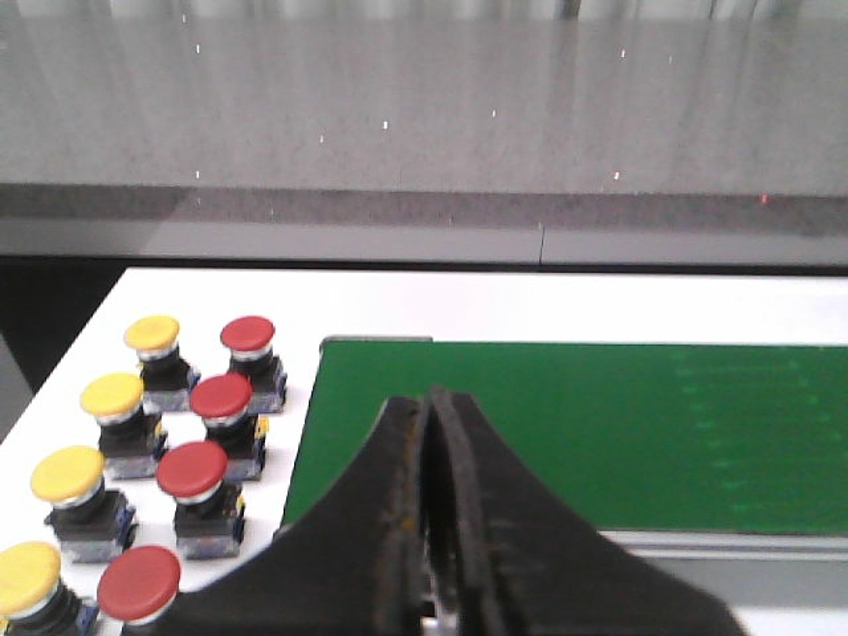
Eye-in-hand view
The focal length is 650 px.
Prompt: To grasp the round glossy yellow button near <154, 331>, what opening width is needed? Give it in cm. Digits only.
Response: 4

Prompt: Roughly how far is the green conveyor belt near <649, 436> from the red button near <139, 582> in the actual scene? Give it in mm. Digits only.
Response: 284

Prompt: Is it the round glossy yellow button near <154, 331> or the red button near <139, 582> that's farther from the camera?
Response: round glossy yellow button

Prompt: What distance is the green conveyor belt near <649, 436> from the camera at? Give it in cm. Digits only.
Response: 39

